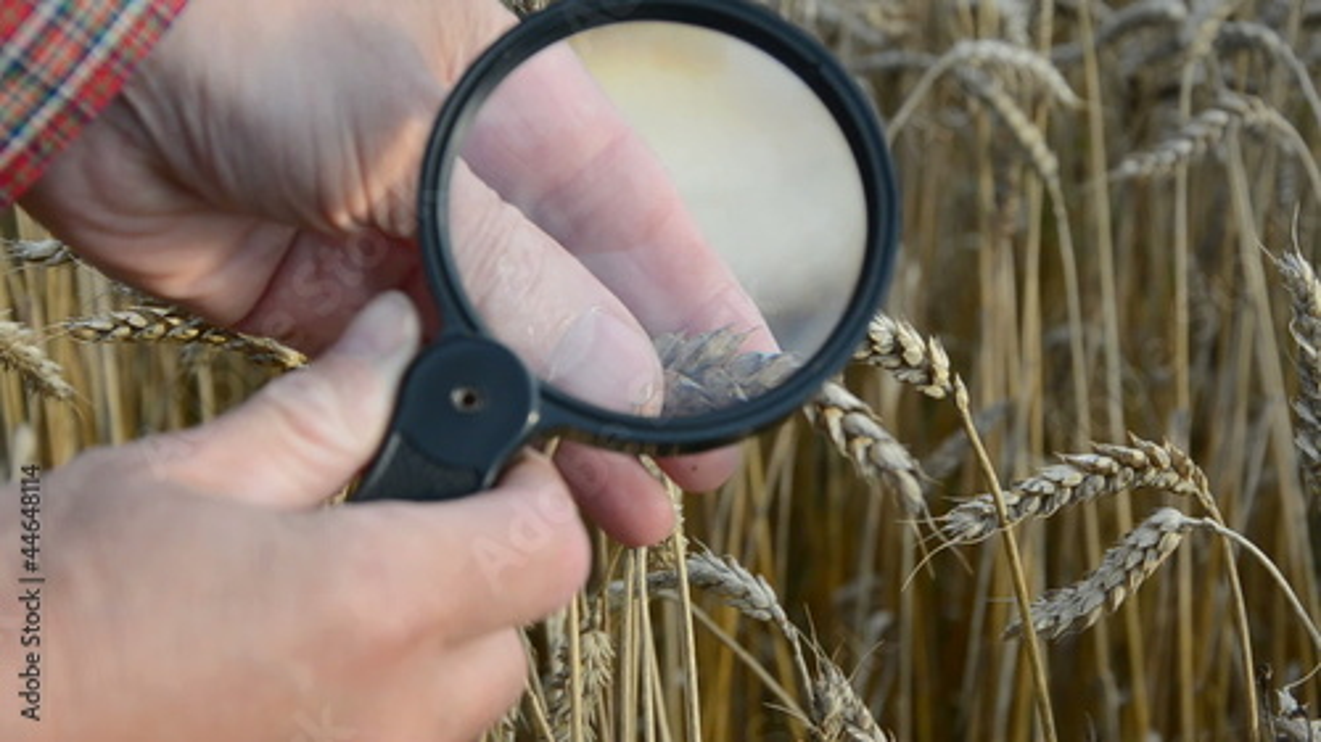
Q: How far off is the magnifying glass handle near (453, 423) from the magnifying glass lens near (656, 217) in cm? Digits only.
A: 9.8
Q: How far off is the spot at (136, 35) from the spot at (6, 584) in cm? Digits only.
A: 11.9
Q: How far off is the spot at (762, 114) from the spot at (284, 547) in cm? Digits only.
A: 12.3
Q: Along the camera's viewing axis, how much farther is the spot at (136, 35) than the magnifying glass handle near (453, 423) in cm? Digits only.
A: 7.1
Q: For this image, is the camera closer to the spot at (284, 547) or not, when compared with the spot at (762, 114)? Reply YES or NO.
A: YES.
